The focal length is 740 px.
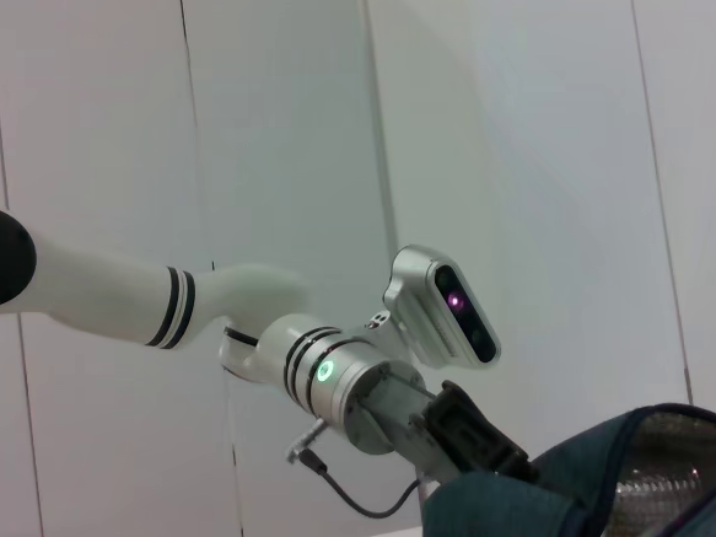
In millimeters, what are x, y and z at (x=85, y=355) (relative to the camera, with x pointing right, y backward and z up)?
(-526, -1463, -169)

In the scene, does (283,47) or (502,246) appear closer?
(502,246)

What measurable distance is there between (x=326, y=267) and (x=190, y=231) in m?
0.278

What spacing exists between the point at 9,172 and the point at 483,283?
3.016 ft

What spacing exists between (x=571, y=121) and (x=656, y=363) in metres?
0.304

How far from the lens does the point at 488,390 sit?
3.946 ft

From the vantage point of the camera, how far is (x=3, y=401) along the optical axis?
144.7cm

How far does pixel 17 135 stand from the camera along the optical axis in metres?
1.437

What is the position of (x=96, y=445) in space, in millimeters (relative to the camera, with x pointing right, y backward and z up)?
(-506, -1467, -343)

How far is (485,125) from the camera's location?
1.100 metres

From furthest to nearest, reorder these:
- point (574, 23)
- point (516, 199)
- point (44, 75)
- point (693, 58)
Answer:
point (44, 75), point (516, 199), point (574, 23), point (693, 58)

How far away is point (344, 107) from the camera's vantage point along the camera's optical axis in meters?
1.534

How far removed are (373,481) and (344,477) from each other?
0.206ft

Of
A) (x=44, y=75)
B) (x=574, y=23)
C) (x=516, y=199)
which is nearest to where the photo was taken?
(x=574, y=23)

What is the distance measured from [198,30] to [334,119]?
31.7cm

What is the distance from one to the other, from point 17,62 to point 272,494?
971 mm

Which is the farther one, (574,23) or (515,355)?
(515,355)

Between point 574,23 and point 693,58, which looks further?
point 574,23

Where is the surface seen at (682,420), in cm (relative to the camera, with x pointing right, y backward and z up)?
(15.6, -35.6, -7.3)

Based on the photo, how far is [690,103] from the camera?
723 millimetres

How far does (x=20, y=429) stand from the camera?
1452 millimetres

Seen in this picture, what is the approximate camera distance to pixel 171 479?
1.488 m

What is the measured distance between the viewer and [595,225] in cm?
88.5
